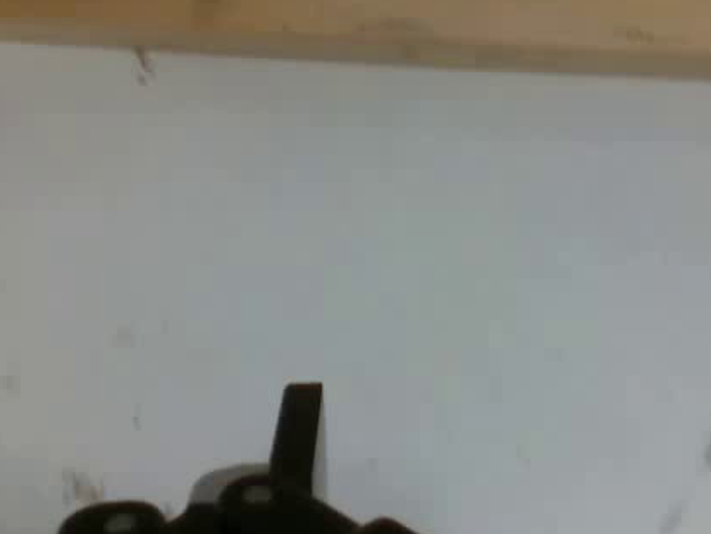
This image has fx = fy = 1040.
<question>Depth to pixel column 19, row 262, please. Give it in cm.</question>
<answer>37.2 centimeters, roughly.</answer>
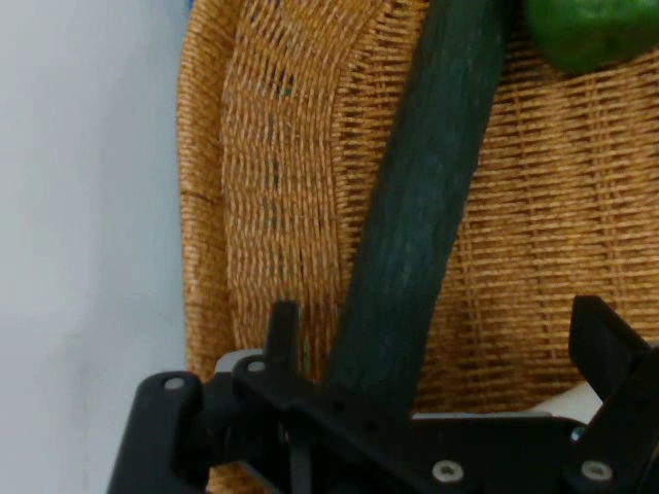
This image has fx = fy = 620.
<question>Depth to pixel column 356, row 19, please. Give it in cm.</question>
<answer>32.0 centimeters, roughly.</answer>
